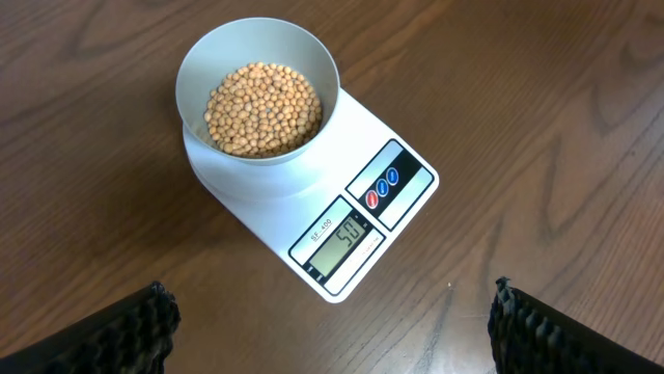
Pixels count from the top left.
Q: Does the bowl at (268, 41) lie on the left-hand or right-hand side of the gripper?
[a] left
[b] right
A: [a] left
Q: What is the remaining forward travel for the fingers to reach the bowl?
[a] 14.3 centimetres
[b] 8.7 centimetres
[c] 23.5 centimetres
[d] 5.3 centimetres
A: [c] 23.5 centimetres
Q: pointing line of jaws within 3 centimetres of the scale at (328, 203)
[a] No
[b] Yes
A: [a] No
